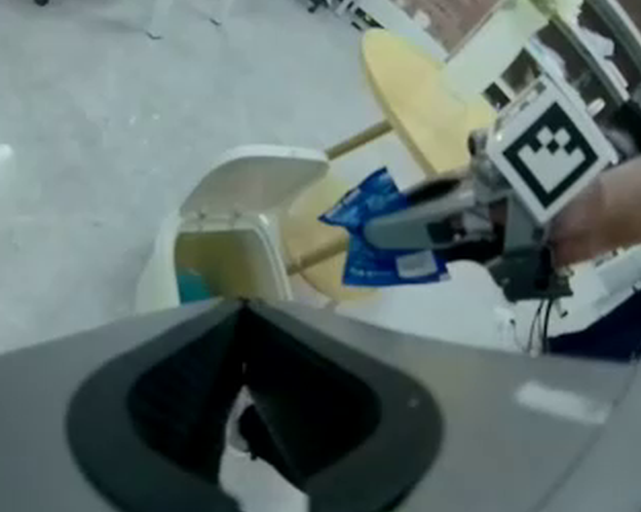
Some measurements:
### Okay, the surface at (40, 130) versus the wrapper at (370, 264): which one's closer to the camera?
wrapper at (370, 264)

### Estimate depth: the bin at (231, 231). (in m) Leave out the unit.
0.557

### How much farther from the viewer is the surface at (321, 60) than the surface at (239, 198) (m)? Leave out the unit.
1.395

